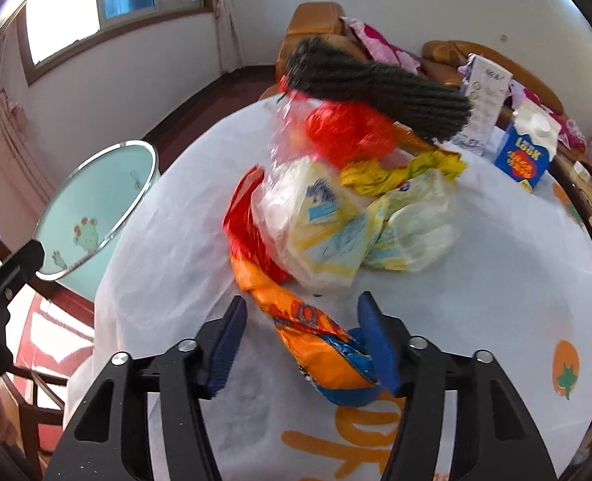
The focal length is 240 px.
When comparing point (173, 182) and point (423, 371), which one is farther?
point (173, 182)

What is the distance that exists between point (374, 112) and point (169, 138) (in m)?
1.814

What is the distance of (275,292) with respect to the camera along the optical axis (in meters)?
0.114

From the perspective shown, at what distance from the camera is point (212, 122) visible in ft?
5.222

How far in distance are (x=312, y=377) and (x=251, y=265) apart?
0.214ft

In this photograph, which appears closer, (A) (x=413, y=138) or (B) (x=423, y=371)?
(B) (x=423, y=371)

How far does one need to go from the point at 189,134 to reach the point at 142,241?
166.4 cm

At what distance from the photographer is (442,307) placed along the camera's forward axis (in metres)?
0.130

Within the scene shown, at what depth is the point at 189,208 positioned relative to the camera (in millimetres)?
169

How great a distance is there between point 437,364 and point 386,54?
1.519 meters

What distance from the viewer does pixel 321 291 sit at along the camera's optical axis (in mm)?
123

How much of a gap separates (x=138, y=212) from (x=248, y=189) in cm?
10.5

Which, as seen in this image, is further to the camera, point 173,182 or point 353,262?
point 173,182

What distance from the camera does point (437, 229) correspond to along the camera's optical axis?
131mm

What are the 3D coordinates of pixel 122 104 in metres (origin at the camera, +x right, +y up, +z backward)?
(-1.042, 0.806, -0.989)

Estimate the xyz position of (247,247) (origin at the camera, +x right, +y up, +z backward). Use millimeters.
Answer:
(-27, -4, -134)

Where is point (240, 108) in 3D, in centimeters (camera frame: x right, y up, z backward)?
(-44.5, 105.3, -169.3)

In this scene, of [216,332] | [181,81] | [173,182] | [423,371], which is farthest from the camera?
[181,81]

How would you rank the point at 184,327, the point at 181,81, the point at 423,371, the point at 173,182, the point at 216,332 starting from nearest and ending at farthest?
the point at 423,371 < the point at 216,332 < the point at 184,327 < the point at 173,182 < the point at 181,81

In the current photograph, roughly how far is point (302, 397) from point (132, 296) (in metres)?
0.118

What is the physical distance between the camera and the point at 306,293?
13.6 cm

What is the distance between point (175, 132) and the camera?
1.539m

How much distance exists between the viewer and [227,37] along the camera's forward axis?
1640mm
